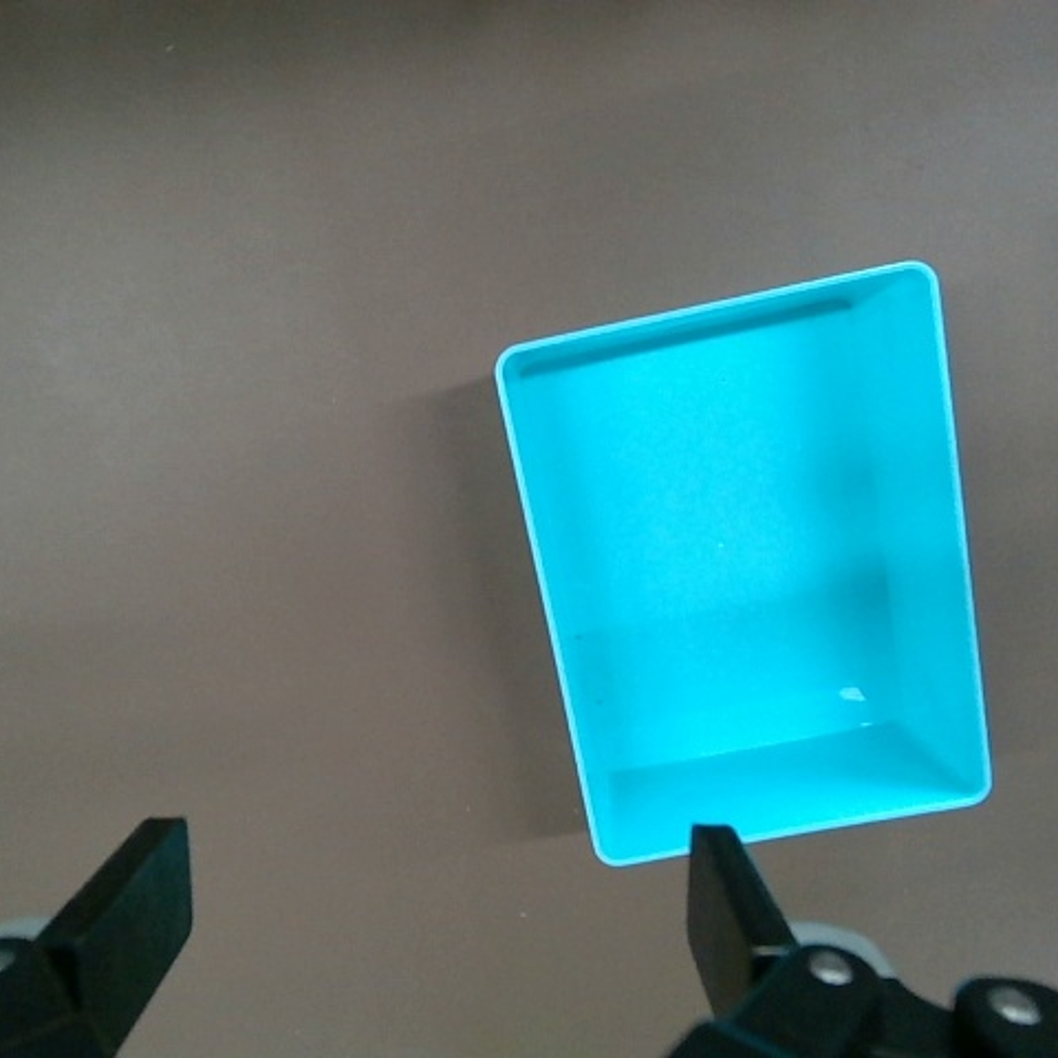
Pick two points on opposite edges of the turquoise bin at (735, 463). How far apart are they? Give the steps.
Real size ≈ 26.2 cm
Opposite edges: (547, 611), (964, 528)
Apparent size = √((964 − 547)² + (611 − 528)²) = 425 px
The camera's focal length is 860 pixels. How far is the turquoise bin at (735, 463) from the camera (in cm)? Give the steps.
Distance = focal length × real size ÷ apparent size = 860 × 26.2 ÷ 425 = 53.0 cm
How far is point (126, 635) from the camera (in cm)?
61.0
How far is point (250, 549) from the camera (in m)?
0.596
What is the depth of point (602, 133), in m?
0.538
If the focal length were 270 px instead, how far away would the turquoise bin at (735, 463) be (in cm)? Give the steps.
Distance = focal length × real size ÷ apparent size = 270 × 26.2 ÷ 425 = 16.6 cm
